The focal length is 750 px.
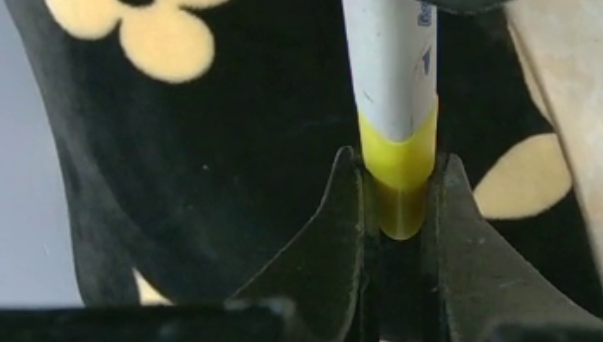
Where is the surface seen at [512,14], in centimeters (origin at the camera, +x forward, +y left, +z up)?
(42.0, -12.3, 9.1)

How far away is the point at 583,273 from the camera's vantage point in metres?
0.430

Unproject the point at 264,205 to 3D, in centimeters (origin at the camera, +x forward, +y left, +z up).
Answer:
(40.9, 1.8, -1.7)

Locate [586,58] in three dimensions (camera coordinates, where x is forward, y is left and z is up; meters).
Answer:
(0.387, -0.155, 0.060)

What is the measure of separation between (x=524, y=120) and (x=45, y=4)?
0.272 metres

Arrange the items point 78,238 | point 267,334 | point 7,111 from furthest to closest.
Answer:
1. point 7,111
2. point 78,238
3. point 267,334

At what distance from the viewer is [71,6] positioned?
40.6 centimetres

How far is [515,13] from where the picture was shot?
1.365 ft

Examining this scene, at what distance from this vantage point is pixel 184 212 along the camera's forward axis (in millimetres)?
428

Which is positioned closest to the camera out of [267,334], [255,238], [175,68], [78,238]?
[267,334]

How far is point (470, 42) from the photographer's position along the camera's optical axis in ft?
1.327

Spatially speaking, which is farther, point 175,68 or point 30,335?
point 175,68

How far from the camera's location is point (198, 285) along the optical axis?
0.451 meters

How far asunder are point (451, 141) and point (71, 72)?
0.214 m

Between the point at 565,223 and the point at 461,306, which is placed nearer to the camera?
the point at 461,306

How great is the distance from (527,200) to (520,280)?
1.135 ft

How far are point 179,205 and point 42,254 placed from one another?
23.6 cm

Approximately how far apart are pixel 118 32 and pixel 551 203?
10.01 inches

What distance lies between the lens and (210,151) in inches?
15.95

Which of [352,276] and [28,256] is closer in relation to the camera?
[352,276]

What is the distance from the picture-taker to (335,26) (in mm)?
387

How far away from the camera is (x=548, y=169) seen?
418mm

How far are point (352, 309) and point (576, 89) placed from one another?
0.364 metres
